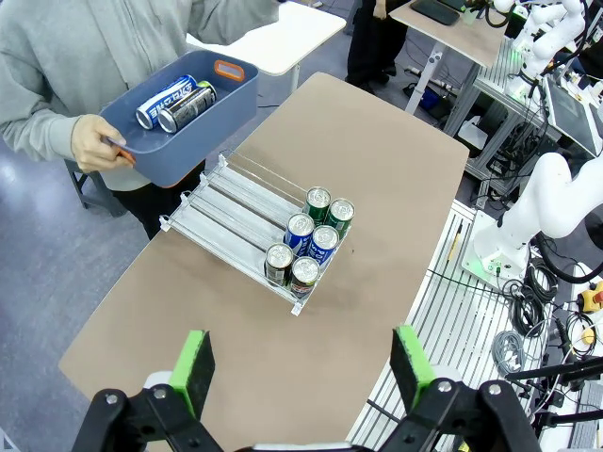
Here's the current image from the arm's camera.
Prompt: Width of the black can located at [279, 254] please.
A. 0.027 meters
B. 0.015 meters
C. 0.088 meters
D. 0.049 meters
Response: D. 0.049 meters

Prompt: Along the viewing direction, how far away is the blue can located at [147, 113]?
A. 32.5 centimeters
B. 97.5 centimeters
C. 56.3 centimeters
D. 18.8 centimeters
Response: C. 56.3 centimeters

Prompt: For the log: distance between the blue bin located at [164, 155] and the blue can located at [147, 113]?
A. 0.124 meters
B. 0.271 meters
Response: A. 0.124 meters

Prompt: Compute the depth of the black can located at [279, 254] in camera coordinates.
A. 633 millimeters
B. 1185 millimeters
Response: A. 633 millimeters

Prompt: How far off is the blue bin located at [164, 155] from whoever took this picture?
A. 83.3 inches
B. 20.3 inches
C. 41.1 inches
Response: B. 20.3 inches

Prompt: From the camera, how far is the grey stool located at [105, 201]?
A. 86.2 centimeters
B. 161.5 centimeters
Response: B. 161.5 centimeters

